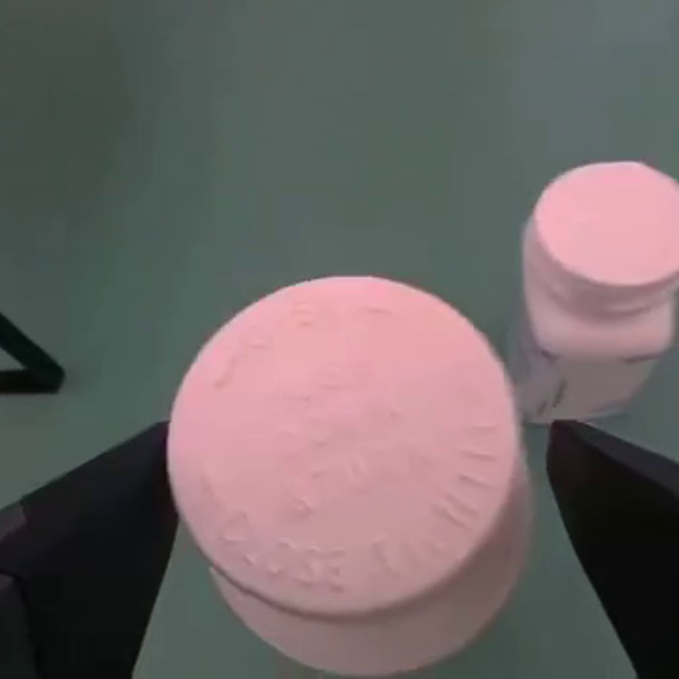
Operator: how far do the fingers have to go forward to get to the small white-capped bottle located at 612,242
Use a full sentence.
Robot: Only counting the approach direction, the small white-capped bottle located at 612,242 is forward of the fingertip plane by 52 mm.
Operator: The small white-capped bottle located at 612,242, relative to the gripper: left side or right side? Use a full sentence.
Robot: Relative to the end effector, the small white-capped bottle located at 612,242 falls on the right.
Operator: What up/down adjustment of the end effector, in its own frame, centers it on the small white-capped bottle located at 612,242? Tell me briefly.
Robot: Go 28 mm up.
